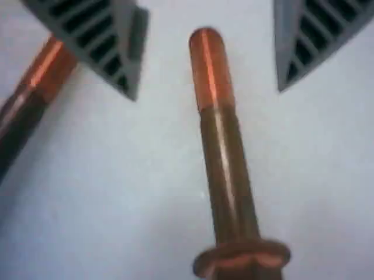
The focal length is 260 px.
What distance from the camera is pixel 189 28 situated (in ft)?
0.443

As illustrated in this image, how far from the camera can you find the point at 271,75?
5.80 inches

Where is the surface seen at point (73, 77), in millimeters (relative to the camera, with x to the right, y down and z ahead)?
(-63, -35, 148)

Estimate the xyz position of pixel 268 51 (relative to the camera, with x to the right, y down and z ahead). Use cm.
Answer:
(4.3, -4.7, 14.1)

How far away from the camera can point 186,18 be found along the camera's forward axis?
133mm

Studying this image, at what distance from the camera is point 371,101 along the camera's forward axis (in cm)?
15.4

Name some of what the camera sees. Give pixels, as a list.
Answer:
- copper bolt (225, 169)

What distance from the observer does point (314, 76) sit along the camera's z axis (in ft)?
0.482

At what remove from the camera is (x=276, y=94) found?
0.152 m

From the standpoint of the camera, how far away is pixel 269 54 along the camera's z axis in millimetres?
142

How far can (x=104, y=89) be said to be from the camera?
0.152 metres
